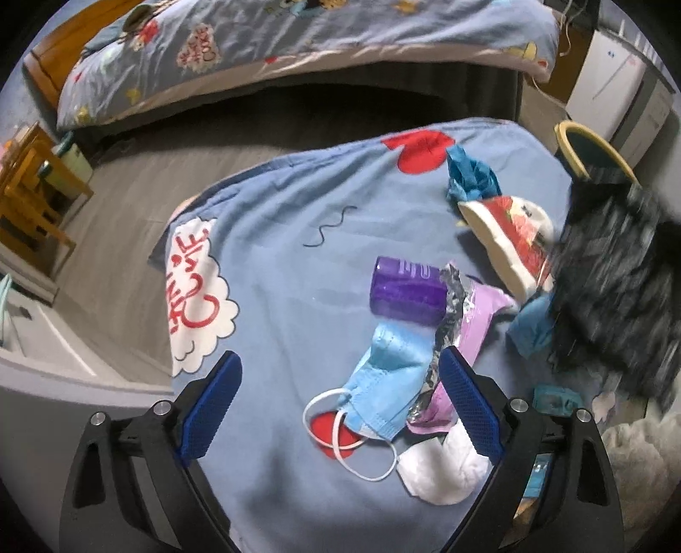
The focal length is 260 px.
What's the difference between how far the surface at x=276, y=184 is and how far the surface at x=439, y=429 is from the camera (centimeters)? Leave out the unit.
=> 9.3
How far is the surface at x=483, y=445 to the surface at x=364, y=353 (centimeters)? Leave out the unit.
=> 12.6
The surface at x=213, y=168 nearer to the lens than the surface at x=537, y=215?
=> no
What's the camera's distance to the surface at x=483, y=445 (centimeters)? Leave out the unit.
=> 6.3
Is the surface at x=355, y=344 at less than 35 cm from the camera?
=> yes
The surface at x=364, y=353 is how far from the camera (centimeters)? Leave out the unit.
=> 18.6
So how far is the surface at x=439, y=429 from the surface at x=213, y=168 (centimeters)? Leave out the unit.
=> 74.3
